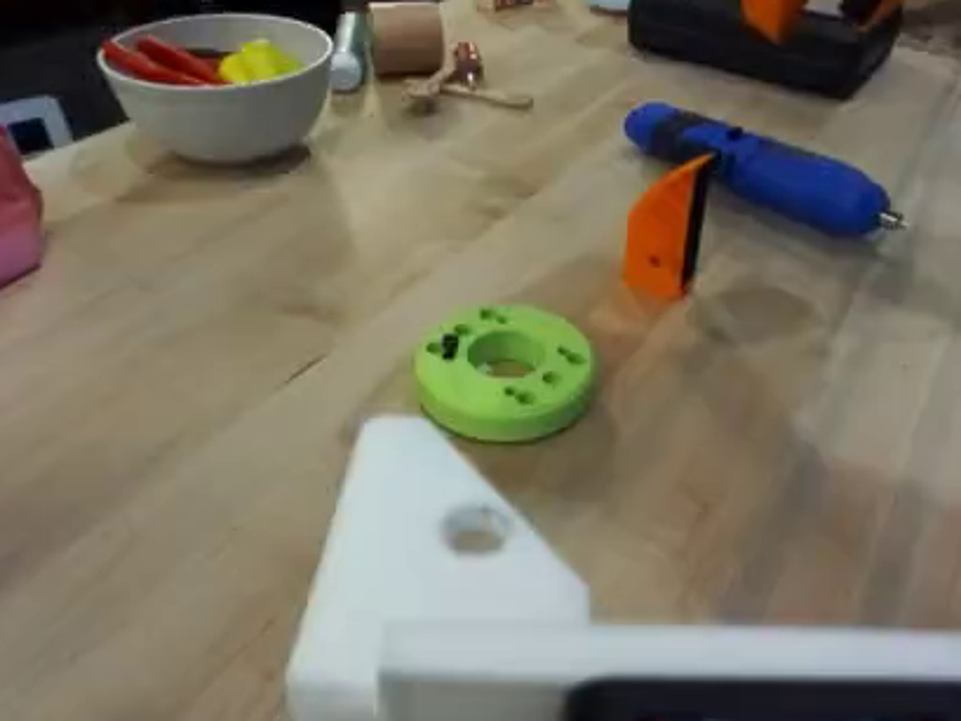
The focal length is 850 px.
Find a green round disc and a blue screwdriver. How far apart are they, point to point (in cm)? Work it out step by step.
Green round disc: pixel (503, 362), depth: about 44.2 cm
Blue screwdriver: pixel (785, 177), depth: about 56.9 cm
Gap in the image plane: about 21.2 cm
Depth gap = 56.9 - 44.2 = 12.7 cm
Total distance = sqrt(gap in the image plane^2 + depth gap^2) = sqrt(21.2^2 + 12.7^2) = 24.7 cm
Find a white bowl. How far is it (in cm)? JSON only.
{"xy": [226, 125], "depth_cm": 55.8}
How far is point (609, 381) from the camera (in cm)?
44.2
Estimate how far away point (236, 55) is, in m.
0.613
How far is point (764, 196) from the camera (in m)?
0.583
